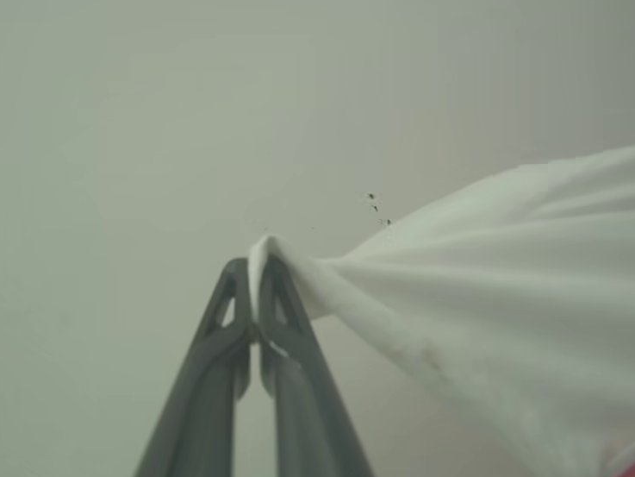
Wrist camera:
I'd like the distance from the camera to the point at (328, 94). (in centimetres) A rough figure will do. 51 cm
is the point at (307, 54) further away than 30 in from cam No
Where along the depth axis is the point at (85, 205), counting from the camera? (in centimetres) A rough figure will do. 44 cm
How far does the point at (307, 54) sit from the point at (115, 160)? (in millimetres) 253 mm
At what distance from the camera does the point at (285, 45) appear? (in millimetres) 495 mm
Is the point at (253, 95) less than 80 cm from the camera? Yes
